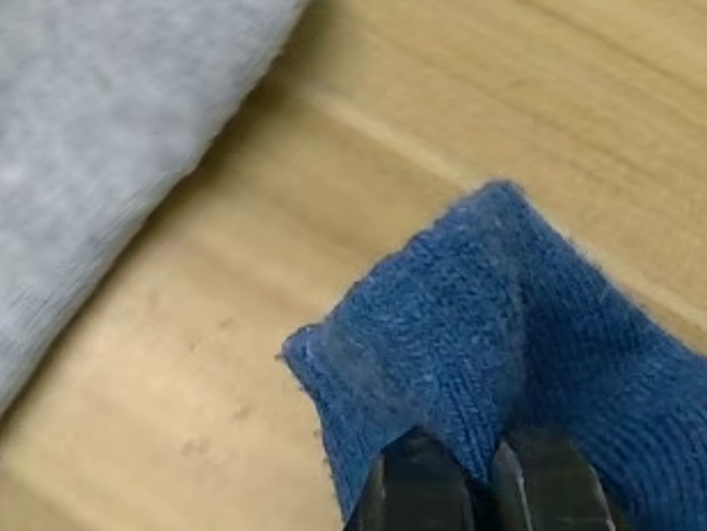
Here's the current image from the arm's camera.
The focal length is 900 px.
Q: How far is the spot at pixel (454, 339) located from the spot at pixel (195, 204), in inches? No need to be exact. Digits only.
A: 3
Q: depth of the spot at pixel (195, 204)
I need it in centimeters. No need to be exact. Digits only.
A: 15
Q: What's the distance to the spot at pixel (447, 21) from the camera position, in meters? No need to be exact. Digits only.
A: 0.16
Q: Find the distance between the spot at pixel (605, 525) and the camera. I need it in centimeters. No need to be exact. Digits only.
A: 7
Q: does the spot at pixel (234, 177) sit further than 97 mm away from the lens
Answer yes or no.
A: yes
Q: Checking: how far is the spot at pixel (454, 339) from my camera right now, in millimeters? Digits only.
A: 99
